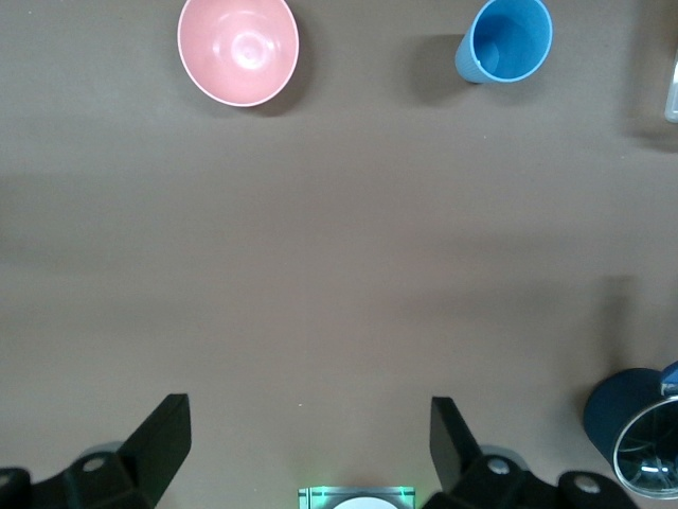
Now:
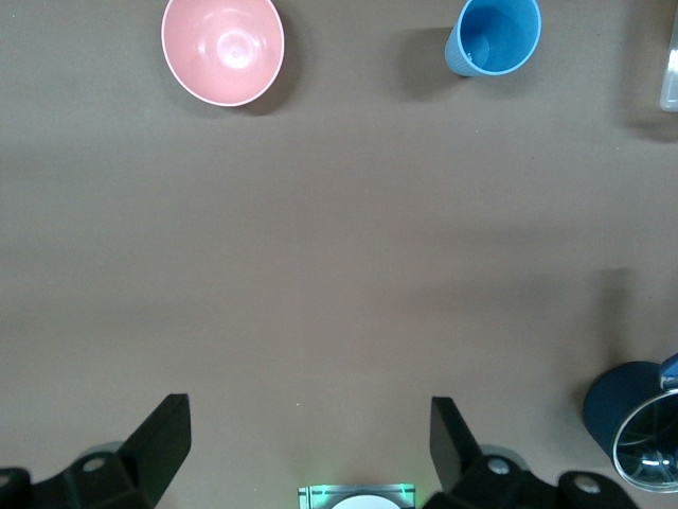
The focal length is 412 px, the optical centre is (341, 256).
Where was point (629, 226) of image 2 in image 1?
[633, 234]
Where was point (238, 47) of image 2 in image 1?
[252, 48]
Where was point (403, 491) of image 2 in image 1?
[402, 494]
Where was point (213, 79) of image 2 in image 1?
[226, 79]
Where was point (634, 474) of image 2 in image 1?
[633, 480]
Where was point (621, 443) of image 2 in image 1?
[621, 449]
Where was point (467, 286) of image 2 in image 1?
[472, 290]
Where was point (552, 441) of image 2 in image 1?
[552, 446]
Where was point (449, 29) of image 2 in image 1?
[461, 36]
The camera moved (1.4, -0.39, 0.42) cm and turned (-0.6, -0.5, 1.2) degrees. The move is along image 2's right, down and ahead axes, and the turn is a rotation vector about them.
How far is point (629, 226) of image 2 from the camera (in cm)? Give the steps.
Match in image 1: (633, 234)
Lens distortion: small
With the camera's turn undone = (633, 234) rotated by (0.6, 0.5, -1.2) degrees = (638, 223)
Disparity in x = 638 - 629 = 9 px, too small to triangulate
Depth by eye ≈ 56.1 cm
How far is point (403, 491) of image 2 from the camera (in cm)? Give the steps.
Match in image 1: (402, 494)
Lens distortion: small
With the camera's turn undone = (402, 494) rotated by (0.6, 0.5, -1.2) degrees = (410, 487)
Disparity in x = 410 - 403 = 7 px, too small to triangulate
Depth by eye ≈ 68.5 cm
